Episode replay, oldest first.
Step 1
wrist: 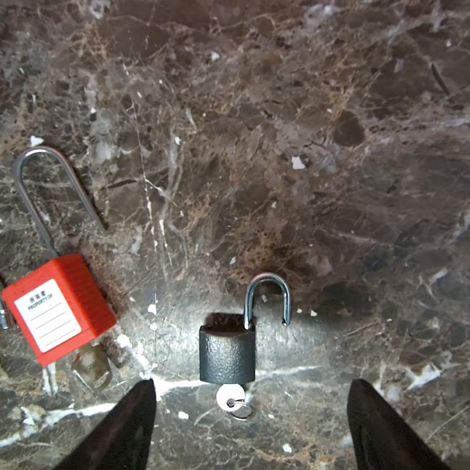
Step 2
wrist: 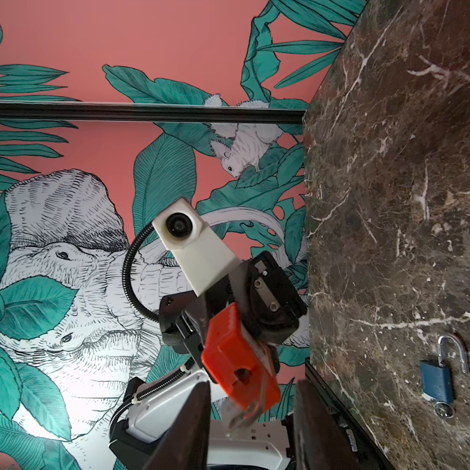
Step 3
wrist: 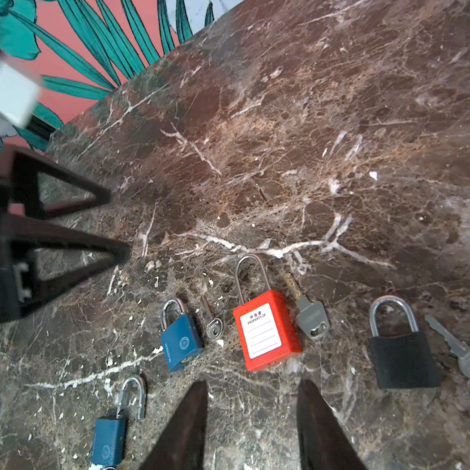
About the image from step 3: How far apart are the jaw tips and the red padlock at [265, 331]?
0.099 m
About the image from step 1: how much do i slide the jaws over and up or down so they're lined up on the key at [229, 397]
0.011 m to the left and 0.061 m down
